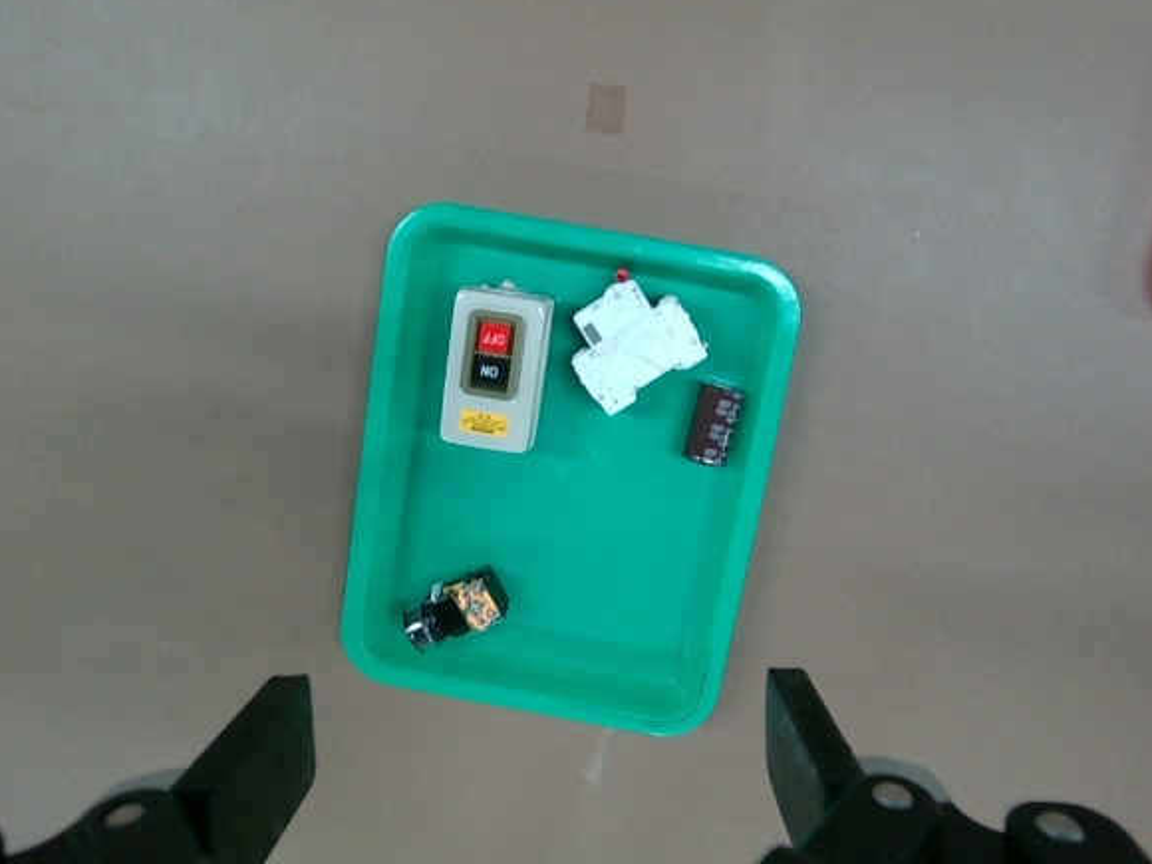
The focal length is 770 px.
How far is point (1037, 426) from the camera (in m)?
0.50
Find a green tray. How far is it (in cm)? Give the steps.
Location: (618, 541)
Edge pixels: (515, 706), (604, 231)
Size in the image = sqrt((604 - 515)^2 + (706 - 231)^2) = 483 px
Real size: about 32.8 cm
Depth = focal length * real size / size in the image = 770 * 32.8 / 483 = 52.3 cm
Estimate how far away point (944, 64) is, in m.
0.47
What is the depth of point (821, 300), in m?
0.50
